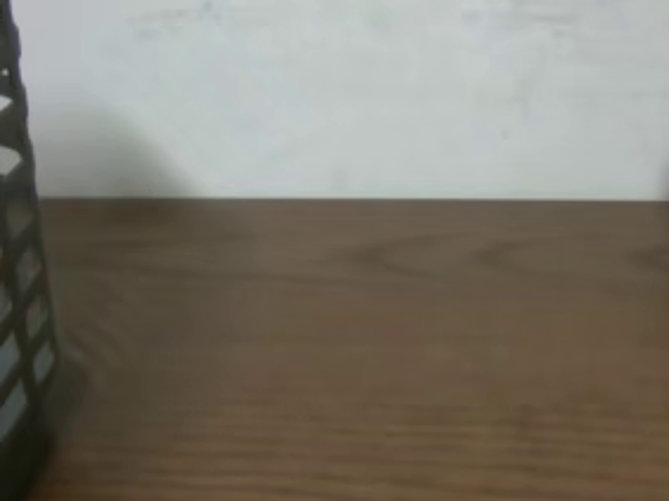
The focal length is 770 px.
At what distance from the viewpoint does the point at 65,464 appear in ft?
1.200

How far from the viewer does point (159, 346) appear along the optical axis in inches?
17.71

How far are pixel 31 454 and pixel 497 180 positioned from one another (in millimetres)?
394

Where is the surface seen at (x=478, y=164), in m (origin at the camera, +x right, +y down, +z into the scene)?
(0.116, -0.069, 0.609)

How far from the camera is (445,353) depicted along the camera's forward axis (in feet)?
1.391

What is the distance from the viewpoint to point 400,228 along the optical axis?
57.4cm

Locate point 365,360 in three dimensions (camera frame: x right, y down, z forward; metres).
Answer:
(0.018, 0.061, 0.424)

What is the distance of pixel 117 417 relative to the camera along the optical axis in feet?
1.295

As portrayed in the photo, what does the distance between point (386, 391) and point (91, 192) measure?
1.173 ft

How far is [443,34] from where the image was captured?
568 mm

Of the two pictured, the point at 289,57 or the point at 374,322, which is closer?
the point at 374,322

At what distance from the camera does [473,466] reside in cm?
34.2

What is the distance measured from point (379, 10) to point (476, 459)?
350 millimetres

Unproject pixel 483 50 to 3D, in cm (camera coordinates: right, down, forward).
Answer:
(11.2, -14.8, 57.1)

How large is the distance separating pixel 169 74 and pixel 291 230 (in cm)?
14.9

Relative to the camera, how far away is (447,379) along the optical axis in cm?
40.3

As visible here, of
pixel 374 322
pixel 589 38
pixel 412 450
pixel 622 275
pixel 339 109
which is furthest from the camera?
pixel 339 109

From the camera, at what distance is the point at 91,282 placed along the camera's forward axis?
0.521m

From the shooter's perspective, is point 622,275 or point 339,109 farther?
point 339,109

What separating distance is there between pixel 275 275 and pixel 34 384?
18.9cm

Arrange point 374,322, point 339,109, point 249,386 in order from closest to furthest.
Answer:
point 249,386 → point 374,322 → point 339,109

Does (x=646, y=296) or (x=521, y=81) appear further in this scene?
(x=521, y=81)

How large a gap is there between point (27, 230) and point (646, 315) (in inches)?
13.19
